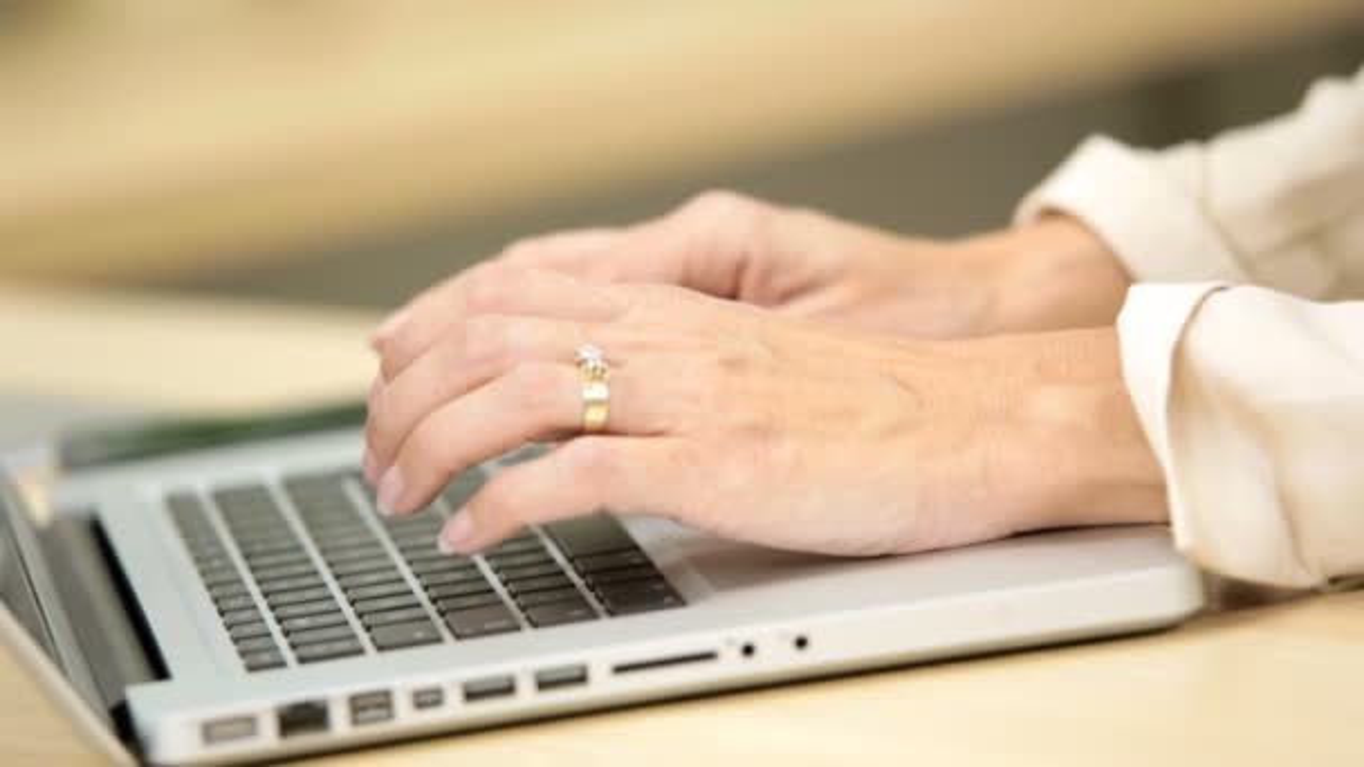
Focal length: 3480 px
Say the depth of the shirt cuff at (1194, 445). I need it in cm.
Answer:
Maybe 78.4 cm.
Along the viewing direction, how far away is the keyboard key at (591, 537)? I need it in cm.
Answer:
83.6 cm, roughly.
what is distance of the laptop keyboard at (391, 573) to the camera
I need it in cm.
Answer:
83.1 cm or so.
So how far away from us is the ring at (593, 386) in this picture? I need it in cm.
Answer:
80.3 cm from the camera.
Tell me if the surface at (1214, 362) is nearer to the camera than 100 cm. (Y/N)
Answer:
Y
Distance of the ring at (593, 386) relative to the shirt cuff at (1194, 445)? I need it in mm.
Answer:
The distance is about 138 mm.
